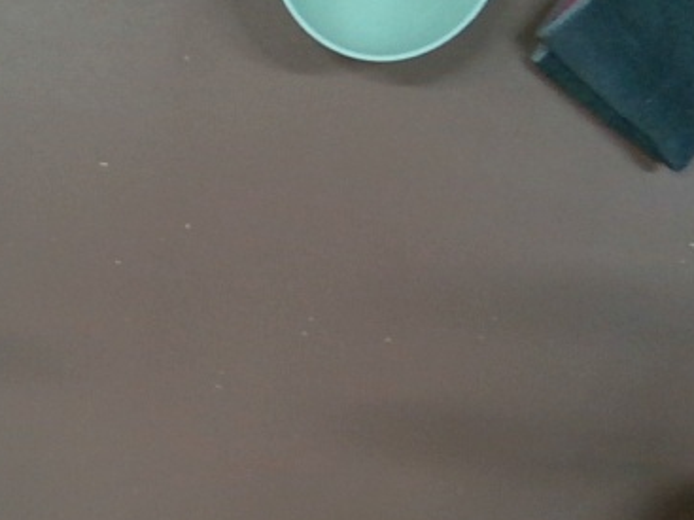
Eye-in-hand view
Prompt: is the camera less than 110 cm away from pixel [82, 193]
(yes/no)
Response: yes

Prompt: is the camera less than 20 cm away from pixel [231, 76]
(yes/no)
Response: no

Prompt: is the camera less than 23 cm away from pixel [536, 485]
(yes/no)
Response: no

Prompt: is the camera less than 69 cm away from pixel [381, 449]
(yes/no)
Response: yes

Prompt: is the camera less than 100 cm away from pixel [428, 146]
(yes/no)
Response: yes

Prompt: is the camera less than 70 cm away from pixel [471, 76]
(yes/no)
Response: yes

